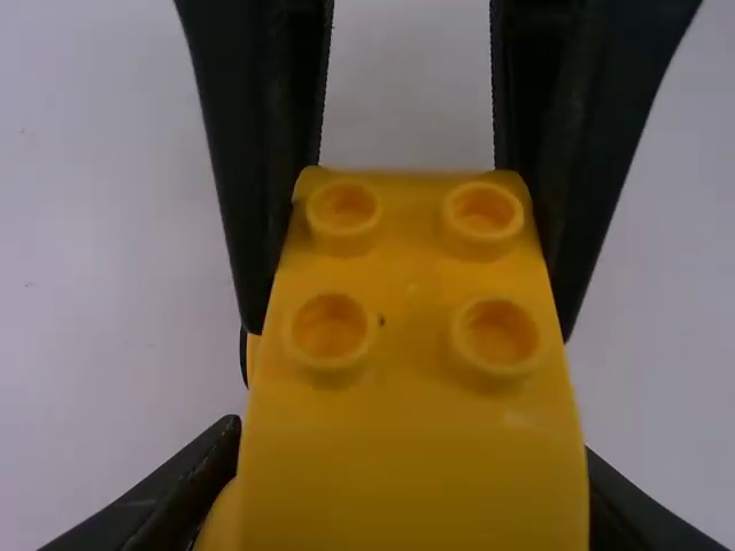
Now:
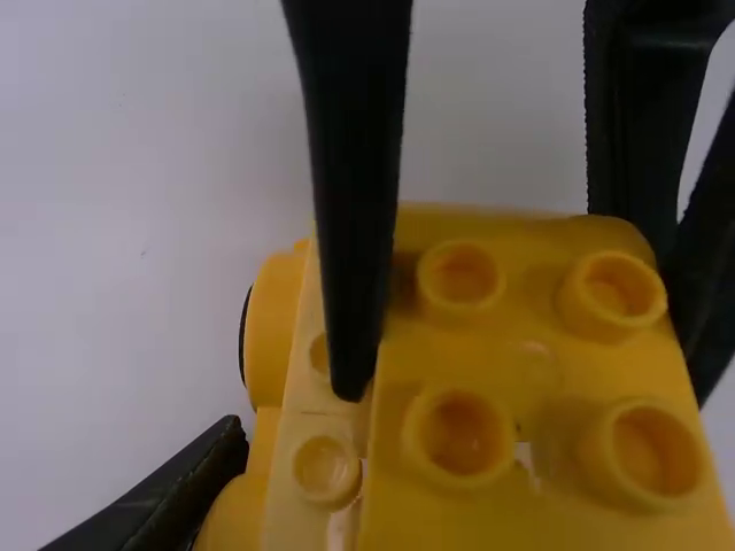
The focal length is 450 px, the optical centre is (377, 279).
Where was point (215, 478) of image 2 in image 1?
on the gripper
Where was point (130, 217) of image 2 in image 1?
[31, 244]
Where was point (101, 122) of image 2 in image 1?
[10, 151]
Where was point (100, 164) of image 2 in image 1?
[4, 192]
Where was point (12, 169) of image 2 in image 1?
out of view
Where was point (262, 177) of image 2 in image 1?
[169, 201]
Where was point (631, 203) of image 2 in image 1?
moved
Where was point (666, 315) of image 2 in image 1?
moved
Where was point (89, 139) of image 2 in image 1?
out of view
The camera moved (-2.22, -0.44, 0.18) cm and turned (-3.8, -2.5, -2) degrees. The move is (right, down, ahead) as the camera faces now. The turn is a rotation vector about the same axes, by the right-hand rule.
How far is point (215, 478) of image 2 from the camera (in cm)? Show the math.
Match in image 1: it moves with the camera, so can't triangulate
Depth by eye: about 7.6 cm
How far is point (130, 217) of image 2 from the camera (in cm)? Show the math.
Match in image 1: (31, 244)
Lens distortion: small
Corrected for the turn = (31, 244) rotated by (3.8, 2.5, 2) degrees = (61, 204)
Disparity in x = 61 - 130 = -69 px
Pixels from centre = 61 - 377 = -316 px
Depth = (focal length * move right - pixels from centre * move ahead) / disparity = (450 * (-2.22) - (-316) * 0.18) / (-69) = (-999 - (-56.88)) / (-69) = -942.12 / (-69) = 13.7 cm
